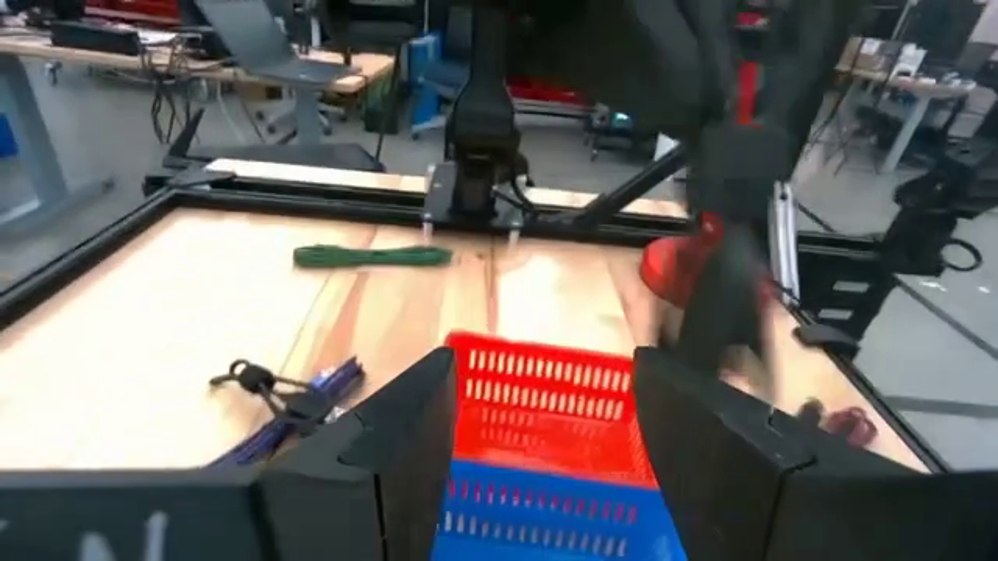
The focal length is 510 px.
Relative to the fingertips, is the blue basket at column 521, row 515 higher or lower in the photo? lower
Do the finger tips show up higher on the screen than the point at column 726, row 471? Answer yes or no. yes
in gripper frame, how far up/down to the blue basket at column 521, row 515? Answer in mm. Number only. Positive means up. -160
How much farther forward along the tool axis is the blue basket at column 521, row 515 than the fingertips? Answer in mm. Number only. 123
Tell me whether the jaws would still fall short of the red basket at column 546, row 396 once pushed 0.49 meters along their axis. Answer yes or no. no
